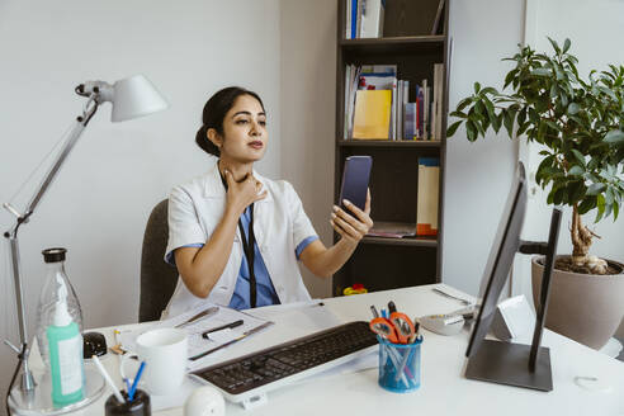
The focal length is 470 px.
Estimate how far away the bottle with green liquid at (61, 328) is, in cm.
82.4
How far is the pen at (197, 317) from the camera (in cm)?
123.5
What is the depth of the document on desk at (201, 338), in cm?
117.6
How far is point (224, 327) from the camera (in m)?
1.169
